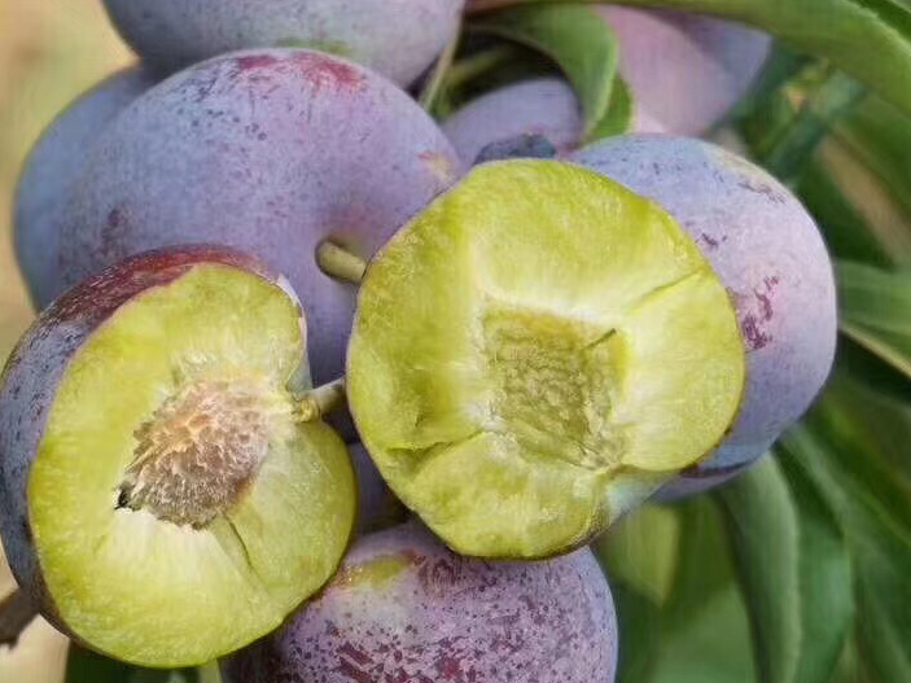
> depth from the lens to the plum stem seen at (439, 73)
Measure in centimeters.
Around 37.4 centimeters.
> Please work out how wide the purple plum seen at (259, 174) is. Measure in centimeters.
Somewhere near 4.8 centimeters.
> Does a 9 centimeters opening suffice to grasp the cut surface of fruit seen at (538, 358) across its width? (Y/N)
Y
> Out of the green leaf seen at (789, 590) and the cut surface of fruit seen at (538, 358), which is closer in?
The cut surface of fruit is the nearer one.
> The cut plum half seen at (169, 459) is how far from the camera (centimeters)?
That's 29.8 centimeters.
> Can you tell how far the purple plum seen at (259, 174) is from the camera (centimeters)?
32.2 centimeters.
